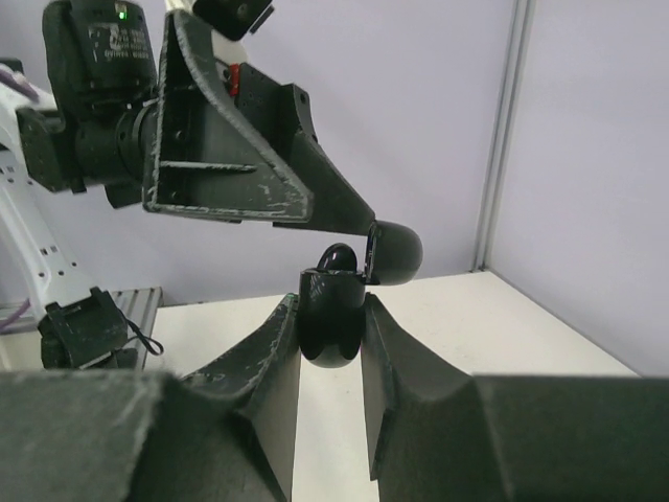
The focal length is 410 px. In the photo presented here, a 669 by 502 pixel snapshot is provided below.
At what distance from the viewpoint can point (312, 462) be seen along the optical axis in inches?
17.50

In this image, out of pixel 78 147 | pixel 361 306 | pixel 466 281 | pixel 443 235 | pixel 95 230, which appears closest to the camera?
pixel 361 306

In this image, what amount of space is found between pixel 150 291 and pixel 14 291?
0.751ft

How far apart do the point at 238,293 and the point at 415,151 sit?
474 mm

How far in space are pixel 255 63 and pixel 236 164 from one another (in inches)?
23.15

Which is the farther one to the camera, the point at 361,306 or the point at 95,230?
the point at 95,230

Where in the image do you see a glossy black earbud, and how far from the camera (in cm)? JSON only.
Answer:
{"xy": [337, 258], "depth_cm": 12.5}

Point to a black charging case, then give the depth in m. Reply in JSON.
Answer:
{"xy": [332, 325], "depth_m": 0.117}

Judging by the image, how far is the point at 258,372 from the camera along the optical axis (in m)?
0.077

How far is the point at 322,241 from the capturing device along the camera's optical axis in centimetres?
86.4

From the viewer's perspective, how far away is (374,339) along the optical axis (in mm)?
102

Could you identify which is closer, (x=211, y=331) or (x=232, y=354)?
(x=232, y=354)

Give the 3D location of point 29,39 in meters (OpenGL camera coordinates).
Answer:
(-0.460, 0.322, -0.605)

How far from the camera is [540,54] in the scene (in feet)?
2.476

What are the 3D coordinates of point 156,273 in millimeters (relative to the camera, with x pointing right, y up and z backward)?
(-355, -39, -799)

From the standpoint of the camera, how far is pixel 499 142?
0.861 m

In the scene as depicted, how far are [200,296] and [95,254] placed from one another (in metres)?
0.208

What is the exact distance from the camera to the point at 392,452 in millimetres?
70

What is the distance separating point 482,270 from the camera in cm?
97.5
